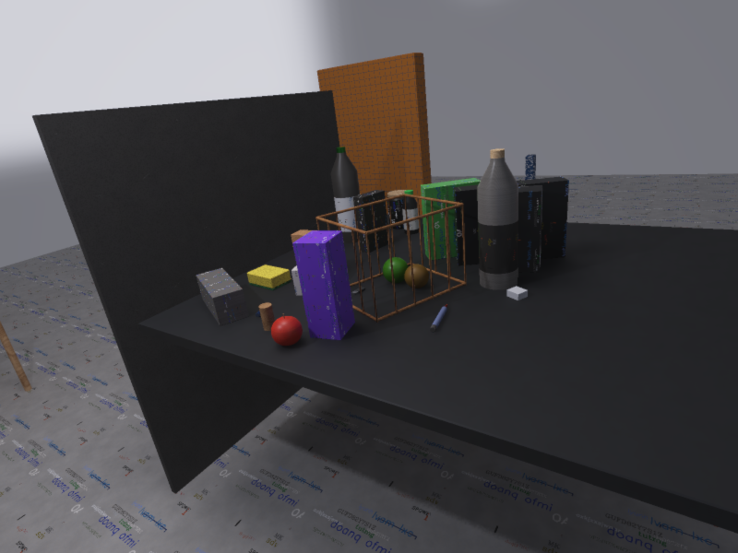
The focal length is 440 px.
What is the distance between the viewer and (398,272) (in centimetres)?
109.5

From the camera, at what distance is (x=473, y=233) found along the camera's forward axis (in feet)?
3.806

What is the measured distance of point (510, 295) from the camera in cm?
98.2

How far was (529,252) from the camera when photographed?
1081 millimetres

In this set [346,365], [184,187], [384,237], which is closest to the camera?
[346,365]

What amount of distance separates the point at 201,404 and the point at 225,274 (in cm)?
52.6

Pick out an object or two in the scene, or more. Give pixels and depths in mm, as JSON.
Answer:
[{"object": "sponge", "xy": [268, 277], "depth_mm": 1176}, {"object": "box", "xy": [222, 296], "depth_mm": 1003}, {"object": "bottle", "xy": [345, 192], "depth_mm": 1441}]

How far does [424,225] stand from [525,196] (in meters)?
0.307

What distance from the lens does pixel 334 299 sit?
0.860m

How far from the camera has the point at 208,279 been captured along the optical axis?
1.107m

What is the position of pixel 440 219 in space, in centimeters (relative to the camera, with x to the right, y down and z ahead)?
(19.7, -15.6, 121.9)

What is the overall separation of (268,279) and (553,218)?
0.753 meters

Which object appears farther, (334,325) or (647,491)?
(334,325)

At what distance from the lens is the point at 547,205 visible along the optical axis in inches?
44.02

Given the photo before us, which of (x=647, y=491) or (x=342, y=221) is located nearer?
(x=647, y=491)

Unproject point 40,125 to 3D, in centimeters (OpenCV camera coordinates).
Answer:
(-72.1, -33.1, 97.2)

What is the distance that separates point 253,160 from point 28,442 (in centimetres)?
138.4

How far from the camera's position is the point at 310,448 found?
1486 mm
